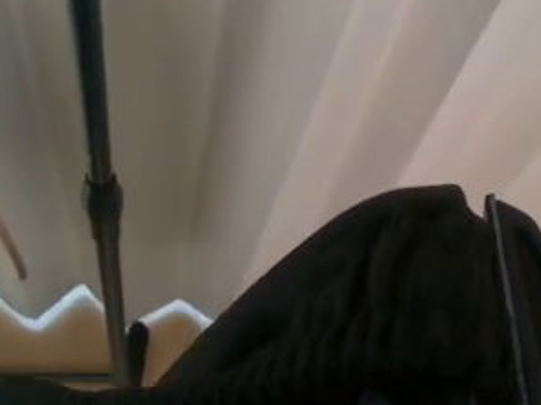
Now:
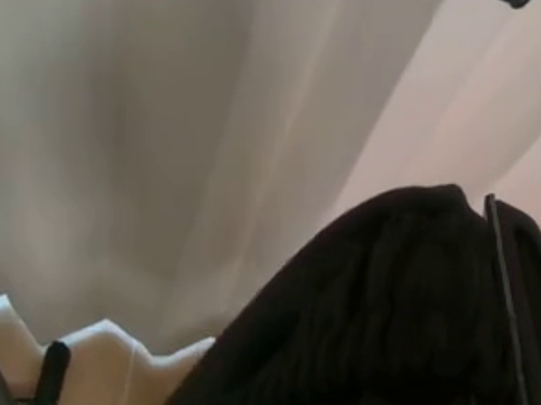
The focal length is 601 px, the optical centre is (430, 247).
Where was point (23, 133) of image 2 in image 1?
[138, 116]
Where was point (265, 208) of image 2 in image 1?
[339, 178]
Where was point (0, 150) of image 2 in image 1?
[116, 132]
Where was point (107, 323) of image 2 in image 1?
[180, 302]
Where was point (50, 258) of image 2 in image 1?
[140, 238]
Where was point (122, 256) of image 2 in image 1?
[204, 233]
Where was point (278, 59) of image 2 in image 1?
[368, 35]
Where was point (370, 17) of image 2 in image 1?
out of view
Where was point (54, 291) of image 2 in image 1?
[138, 271]
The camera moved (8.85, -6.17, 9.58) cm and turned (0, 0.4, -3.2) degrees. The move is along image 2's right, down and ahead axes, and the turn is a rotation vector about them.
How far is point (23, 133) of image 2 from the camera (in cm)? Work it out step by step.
Same point in image 1: (138, 116)
Lens distortion: too large to triangulate
Estimated depth ≈ 66.8 cm
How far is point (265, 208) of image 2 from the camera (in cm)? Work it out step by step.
Same point in image 1: (339, 178)
Lens distortion: small
With the camera's turn undone = (339, 178) rotated by (0, -0.4, 3.2) degrees = (339, 173)
Parallax in x = 339 - 265 = 74 px
Pixels from centre = 339 - 430 = -91 px
Depth = (focal length × move right - pixels from centre × move ahead) / parallax = (601 × 8.85 - (-91) × 9.58) / 74 = (5318.85 - (-871.78)) / 74 = 6190.63 / 74 = 83.7 cm
